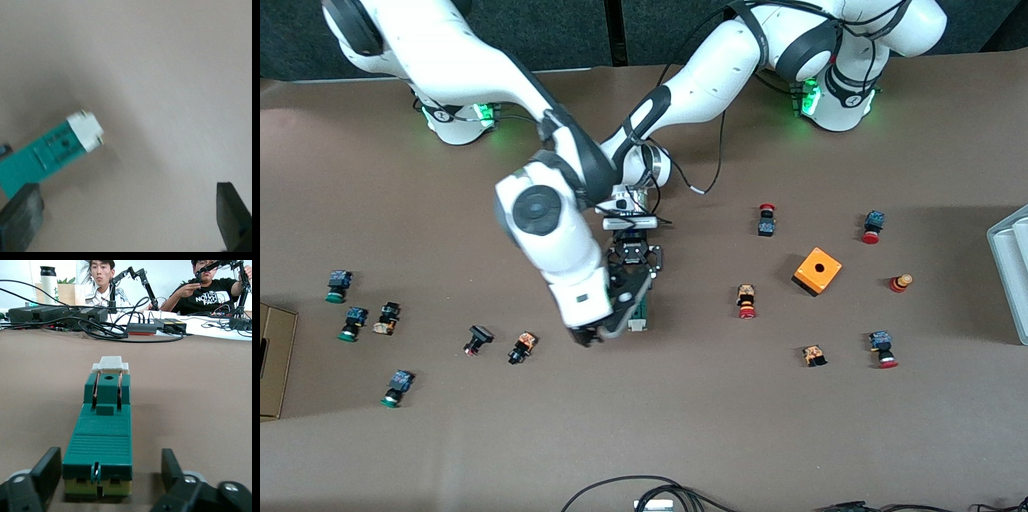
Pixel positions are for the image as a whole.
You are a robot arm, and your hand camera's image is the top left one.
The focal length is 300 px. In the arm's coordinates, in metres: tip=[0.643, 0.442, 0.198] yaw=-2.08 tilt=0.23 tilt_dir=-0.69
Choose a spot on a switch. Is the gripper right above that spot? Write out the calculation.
Switch: pixel (43, 155)
Going straight down, the gripper lands at: (130, 150)
Error right in the picture ≈ -0.097 m
Error up in the picture ≈ 0.000 m
Picture right, in the arm's axes = (cos(yaw), sin(yaw)) = (cos(-2.08), sin(-2.08)) = (-0.487, -0.873)
Picture up, in the arm's axes = (-sin(yaw), cos(yaw)) = (0.873, -0.487)
Move = error right × picture right + error up × picture up = -0.097 × (-0.487, -0.873) + 0.000 × (0.873, -0.487) = (0.047, 0.085) m
Target = tip + move = (0.643, 0.442) + (0.047, 0.085) = (0.690, 0.527) m
Length of the move = √(0.047² + 0.085²) = 0.097 m
Lined up (within 0.02 m)? 0.097 ≥ 0.02, so no
